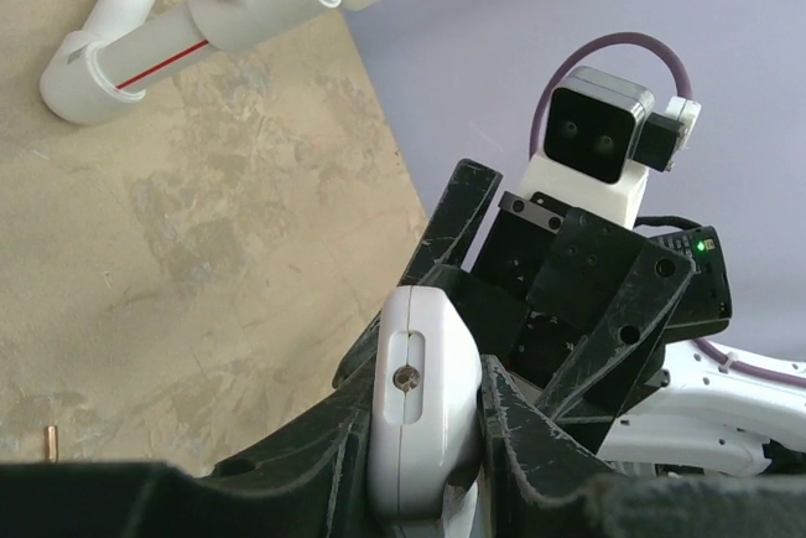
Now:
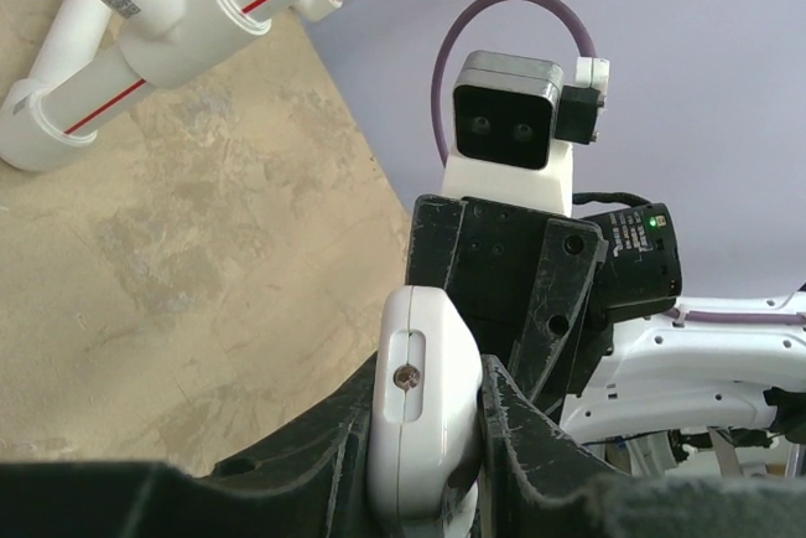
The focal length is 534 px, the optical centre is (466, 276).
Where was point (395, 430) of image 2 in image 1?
moved
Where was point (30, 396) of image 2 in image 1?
[52, 348]
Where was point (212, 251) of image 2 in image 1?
[238, 224]
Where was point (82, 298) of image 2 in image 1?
[110, 256]
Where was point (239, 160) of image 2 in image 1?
[272, 138]
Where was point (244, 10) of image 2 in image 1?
out of view
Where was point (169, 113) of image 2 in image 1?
[209, 83]
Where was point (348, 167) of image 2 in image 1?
[373, 159]
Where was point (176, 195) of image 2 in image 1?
[209, 165]
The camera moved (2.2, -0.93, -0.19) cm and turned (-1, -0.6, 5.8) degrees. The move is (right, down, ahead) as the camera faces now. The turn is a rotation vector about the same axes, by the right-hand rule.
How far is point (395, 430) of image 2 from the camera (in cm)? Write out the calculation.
Match in image 1: it moved, so can't triangulate
Depth ≈ 9.6 cm
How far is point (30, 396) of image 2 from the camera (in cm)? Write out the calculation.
Match in image 1: (52, 348)
Lens distortion: small
Without the rotation = (52, 348) rotated by (1, 0.6, -5.8) degrees = (71, 379)
Parallax in x = 71 − 30 = 41 px
Pixels from centre = 71 − 466 = -395 px
Depth = (focal length × move right − pixels from centre × move ahead) ÷ parallax = (534 × 2.2 − (-395) × (-0.19)) ÷ 41 = (1174.8 − 75.05) ÷ 41 = 1099.75 ÷ 41 = 26.8 cm
